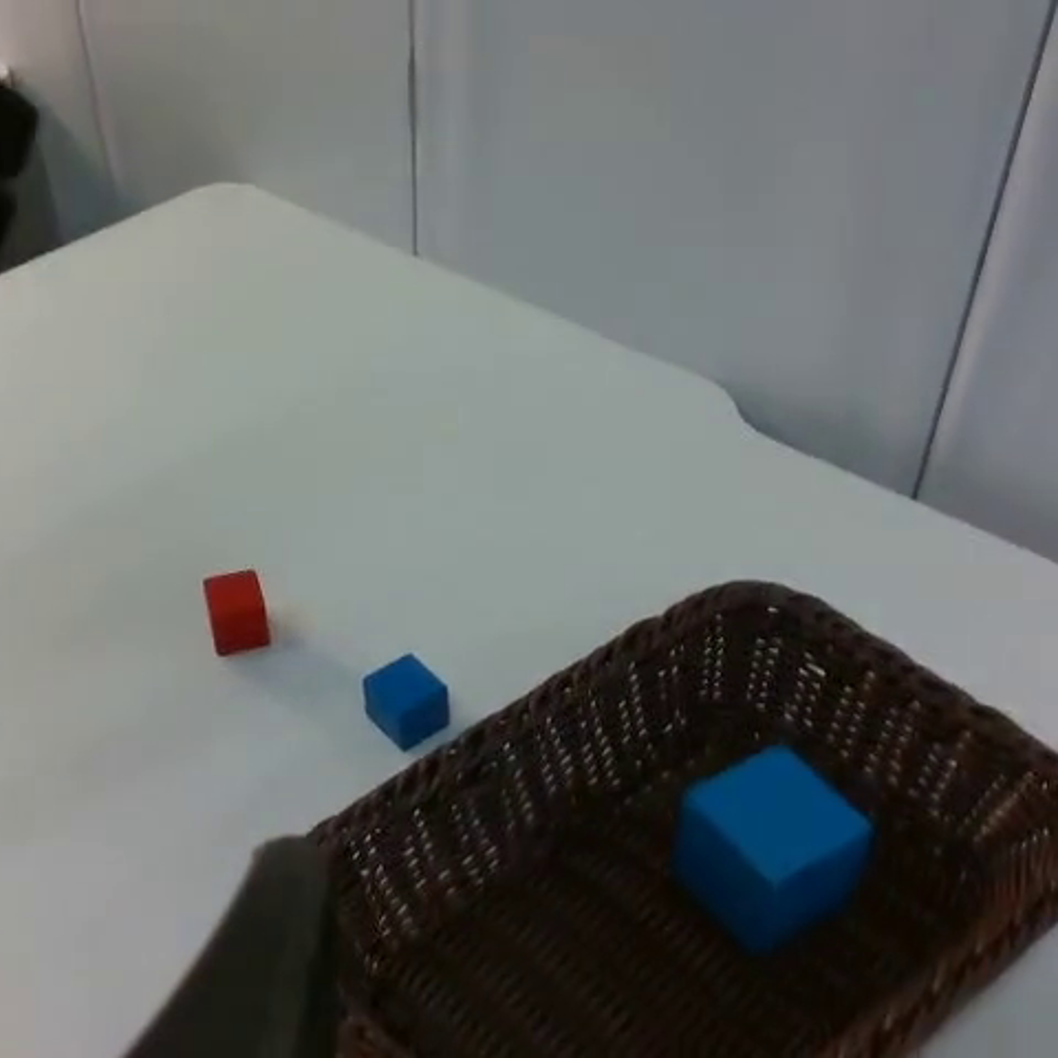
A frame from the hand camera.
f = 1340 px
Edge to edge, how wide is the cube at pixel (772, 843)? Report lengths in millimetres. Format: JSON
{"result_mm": 71}
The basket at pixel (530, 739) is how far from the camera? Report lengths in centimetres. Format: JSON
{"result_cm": 55.5}
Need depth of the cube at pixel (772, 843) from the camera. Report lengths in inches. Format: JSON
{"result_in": 19.9}
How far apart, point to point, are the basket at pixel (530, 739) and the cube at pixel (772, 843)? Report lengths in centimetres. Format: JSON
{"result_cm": 10.2}
